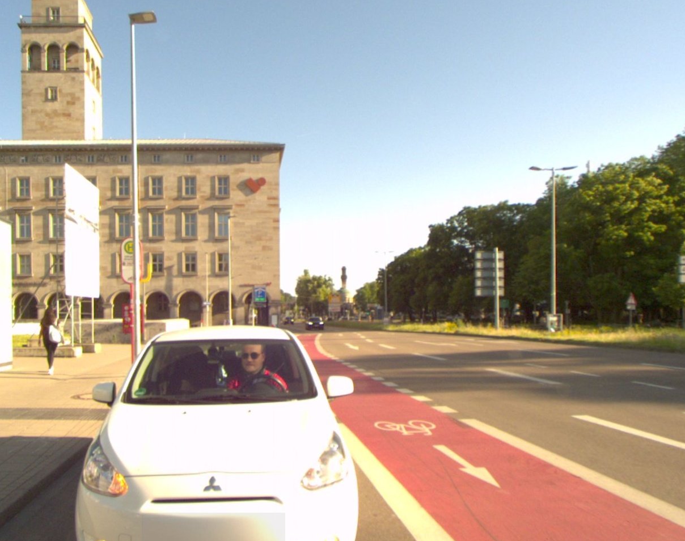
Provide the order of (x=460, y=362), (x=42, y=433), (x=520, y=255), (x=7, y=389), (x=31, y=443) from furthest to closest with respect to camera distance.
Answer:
(x=520, y=255)
(x=460, y=362)
(x=7, y=389)
(x=42, y=433)
(x=31, y=443)

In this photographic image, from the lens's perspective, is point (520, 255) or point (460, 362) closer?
point (460, 362)

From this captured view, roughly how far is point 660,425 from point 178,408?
6.86 meters

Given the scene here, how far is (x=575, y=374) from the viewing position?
13.5 m

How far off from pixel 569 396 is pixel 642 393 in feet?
4.77

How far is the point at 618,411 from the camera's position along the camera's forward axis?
8.80 meters

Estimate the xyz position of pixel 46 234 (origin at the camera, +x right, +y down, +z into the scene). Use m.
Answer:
(-32.12, -4.02, 51.49)

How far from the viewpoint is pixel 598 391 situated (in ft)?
35.6

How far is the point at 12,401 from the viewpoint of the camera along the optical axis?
8.46 meters

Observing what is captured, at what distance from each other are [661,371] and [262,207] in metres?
46.4

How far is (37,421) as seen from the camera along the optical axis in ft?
22.9

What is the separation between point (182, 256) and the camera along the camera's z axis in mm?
54114

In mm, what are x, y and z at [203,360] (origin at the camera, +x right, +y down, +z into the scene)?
(-1097, 696, 3823)

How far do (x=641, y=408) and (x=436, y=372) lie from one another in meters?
5.80

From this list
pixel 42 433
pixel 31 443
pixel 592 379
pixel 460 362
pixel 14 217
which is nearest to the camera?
pixel 31 443

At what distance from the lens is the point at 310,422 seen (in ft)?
11.2

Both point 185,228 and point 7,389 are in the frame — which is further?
point 185,228

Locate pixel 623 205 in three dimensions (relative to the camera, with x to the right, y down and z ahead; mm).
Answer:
(27197, -6196, 58440)

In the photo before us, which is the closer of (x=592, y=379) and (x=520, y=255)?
(x=592, y=379)

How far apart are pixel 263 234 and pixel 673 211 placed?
40.6 m

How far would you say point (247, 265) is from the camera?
55.4 m

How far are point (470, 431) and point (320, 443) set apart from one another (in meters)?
4.82

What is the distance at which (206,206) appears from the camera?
5504cm
